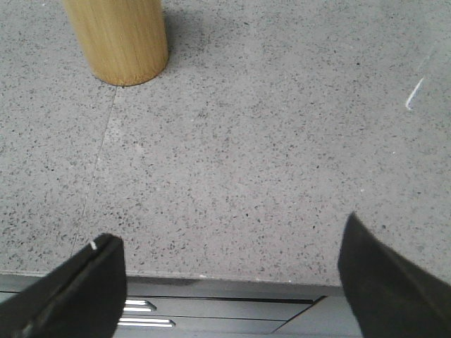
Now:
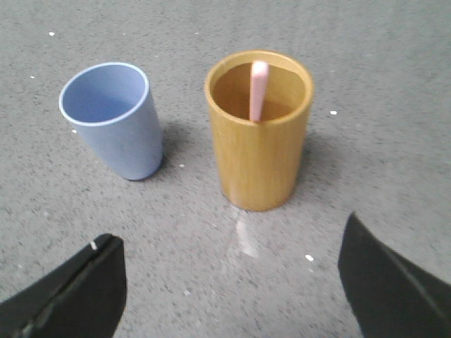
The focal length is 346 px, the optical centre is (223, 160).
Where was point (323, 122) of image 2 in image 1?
[188, 0]
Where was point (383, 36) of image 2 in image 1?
out of view
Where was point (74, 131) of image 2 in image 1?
out of view
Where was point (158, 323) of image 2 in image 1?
[43, 200]
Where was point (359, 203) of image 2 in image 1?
[230, 60]
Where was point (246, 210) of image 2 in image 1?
[123, 86]
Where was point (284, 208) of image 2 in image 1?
[160, 77]
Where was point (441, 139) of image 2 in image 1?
out of view
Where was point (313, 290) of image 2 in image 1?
[196, 135]
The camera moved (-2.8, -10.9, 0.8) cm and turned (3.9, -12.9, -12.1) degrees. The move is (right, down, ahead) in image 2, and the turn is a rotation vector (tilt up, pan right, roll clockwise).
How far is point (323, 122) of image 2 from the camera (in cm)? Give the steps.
Match in image 1: (188, 0)
Lens distortion: small
Corrected for the turn = (188, 0) rotated by (-3.9, 12.9, 12.1) degrees = (297, 30)
Shift in y = 30 - 122 = -92 px
Pixels from centre = 30 - 160 = -130 px
Depth = (focal length * move down - pixels from centre * move ahead) / shift = (346 * (-10.9) - (-130) * 0.8) / (-92) = (-3771.4 - (-104)) / (-92) = -3667.4 / (-92) = 39.9 cm
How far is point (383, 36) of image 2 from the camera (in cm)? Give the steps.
Match in image 1: out of view, so can't triangulate
Depth by eye ~ 48.6 cm
